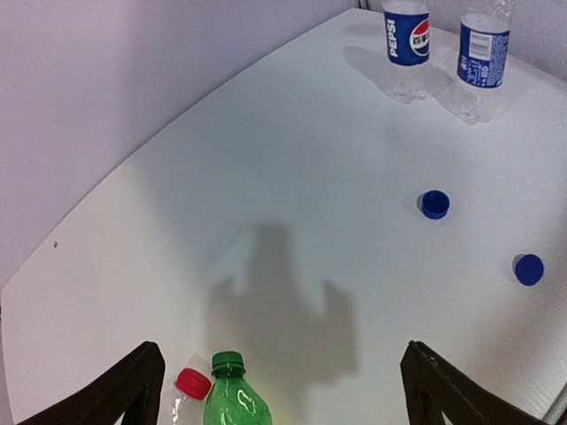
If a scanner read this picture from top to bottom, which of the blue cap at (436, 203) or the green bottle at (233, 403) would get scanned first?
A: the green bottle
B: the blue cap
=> B
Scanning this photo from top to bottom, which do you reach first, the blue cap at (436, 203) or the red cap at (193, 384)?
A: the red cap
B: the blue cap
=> B
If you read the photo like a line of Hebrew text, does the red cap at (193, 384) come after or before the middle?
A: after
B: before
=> A
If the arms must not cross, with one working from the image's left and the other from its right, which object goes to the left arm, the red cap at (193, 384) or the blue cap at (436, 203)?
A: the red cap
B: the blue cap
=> A
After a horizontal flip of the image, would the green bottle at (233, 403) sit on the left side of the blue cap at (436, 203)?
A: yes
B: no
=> B
